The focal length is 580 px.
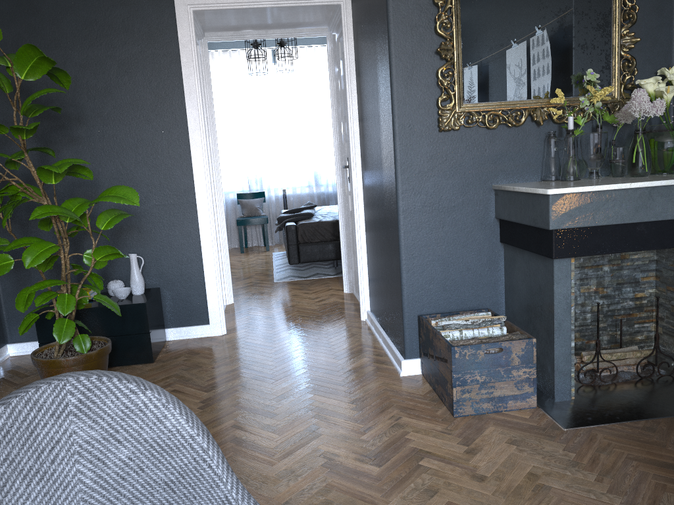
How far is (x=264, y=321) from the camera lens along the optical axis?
4396 millimetres

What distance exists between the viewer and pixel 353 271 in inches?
199

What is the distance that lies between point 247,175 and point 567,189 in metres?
6.46

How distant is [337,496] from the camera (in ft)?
6.65

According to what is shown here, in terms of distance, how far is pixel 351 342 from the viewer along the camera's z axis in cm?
372

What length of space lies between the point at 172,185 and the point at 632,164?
277 cm

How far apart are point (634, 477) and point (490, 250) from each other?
53.2 inches

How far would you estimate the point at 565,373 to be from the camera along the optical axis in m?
2.63

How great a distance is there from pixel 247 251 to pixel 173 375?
191 inches

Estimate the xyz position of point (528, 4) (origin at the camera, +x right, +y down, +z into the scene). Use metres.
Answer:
(0.94, -1.27, 2.87)

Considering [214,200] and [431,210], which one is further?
[214,200]

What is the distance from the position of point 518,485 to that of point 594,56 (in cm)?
215

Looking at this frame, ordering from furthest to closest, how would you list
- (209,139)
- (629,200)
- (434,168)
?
(209,139) > (434,168) > (629,200)

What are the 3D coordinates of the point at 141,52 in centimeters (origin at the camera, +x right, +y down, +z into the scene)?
(-127, -135, 378)

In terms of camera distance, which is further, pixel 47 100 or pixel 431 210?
pixel 47 100

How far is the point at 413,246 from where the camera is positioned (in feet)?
9.91

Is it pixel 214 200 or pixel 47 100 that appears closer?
pixel 47 100

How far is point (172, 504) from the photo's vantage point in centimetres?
100

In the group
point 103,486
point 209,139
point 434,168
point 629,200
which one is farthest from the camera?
point 209,139

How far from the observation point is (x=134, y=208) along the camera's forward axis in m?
3.93

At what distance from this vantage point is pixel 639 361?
2824 mm

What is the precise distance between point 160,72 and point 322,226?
8.28 ft

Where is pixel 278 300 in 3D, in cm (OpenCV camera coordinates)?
(-51, 33, 505)
